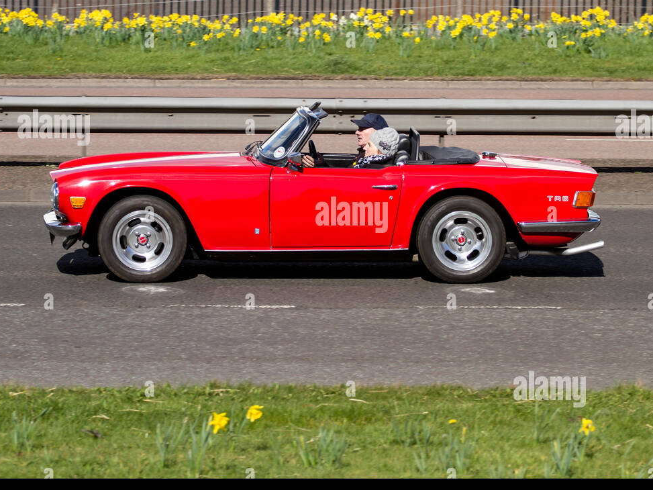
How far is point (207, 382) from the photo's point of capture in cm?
1214

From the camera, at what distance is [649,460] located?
9.52 m

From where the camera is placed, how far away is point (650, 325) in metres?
15.0

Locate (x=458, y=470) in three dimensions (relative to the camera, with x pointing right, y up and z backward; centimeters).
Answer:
(56, -95, -909)

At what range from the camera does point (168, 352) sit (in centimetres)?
1348

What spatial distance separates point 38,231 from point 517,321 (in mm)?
7113

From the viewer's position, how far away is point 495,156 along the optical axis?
1816cm

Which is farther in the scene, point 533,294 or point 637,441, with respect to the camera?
point 533,294

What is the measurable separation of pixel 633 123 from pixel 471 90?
11274 millimetres

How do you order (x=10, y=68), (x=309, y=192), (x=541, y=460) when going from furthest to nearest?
(x=10, y=68)
(x=309, y=192)
(x=541, y=460)

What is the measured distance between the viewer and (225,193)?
1651 cm

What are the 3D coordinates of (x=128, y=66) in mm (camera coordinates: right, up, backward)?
(-3654, 3289, -39891)

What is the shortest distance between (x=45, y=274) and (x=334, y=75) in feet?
73.4

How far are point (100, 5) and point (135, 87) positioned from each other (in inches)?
712

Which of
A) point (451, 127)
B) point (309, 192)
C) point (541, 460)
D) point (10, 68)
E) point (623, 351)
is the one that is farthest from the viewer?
point (10, 68)

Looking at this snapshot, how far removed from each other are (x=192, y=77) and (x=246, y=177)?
75.2 feet

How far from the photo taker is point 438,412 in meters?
10.9

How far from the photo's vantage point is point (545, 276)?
18.2 metres

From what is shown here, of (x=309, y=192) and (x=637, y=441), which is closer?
(x=637, y=441)

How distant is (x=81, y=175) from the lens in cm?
1666

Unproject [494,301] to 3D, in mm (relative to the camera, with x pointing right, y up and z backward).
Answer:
(1267, -428, -16283)

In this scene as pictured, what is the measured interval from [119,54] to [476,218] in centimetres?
2513
